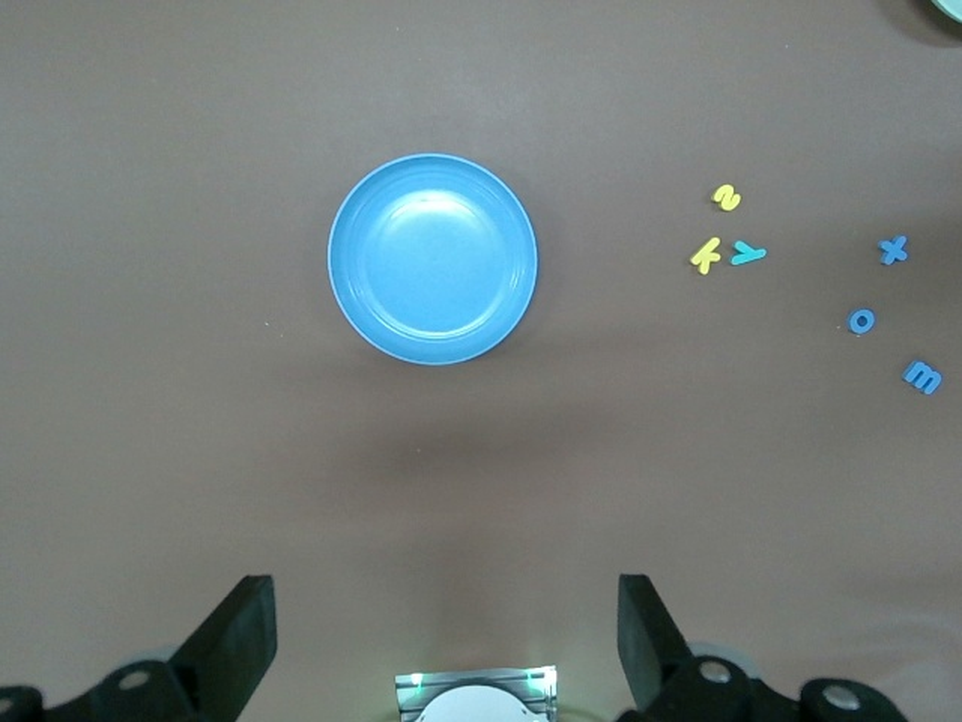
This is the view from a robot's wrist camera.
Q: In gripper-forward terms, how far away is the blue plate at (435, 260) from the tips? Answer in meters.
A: 0.418 meters
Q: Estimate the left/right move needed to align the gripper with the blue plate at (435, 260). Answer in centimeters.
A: Left: 4.0 centimeters
